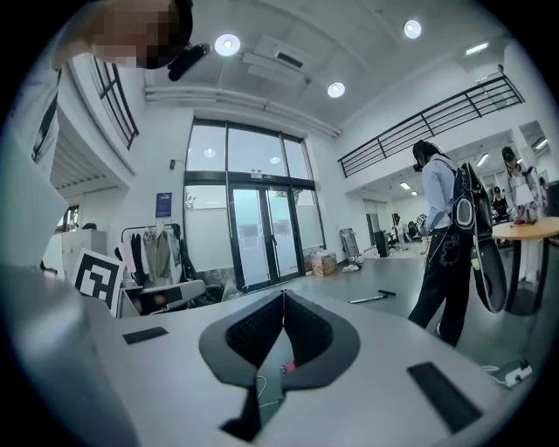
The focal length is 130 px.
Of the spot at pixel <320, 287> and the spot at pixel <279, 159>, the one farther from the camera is the spot at pixel <279, 159>.
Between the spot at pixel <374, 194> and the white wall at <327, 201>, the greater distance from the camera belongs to the spot at pixel <374, 194>.
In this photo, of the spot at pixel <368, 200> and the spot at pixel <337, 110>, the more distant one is the spot at pixel <368, 200>.
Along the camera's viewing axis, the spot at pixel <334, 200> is 13.8 feet out.
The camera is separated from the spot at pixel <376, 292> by 5.7 feet.
